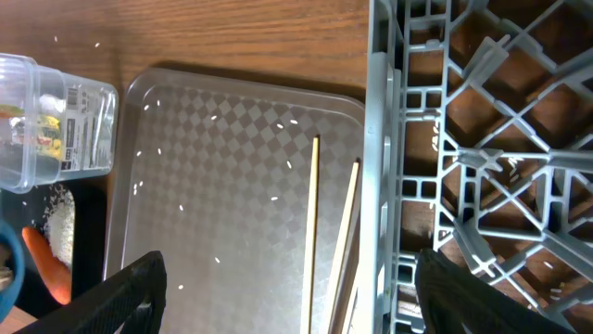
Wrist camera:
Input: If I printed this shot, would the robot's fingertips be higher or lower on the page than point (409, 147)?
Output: Lower
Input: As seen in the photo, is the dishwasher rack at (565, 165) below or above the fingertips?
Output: Above
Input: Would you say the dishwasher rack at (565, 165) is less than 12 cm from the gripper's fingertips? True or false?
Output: False
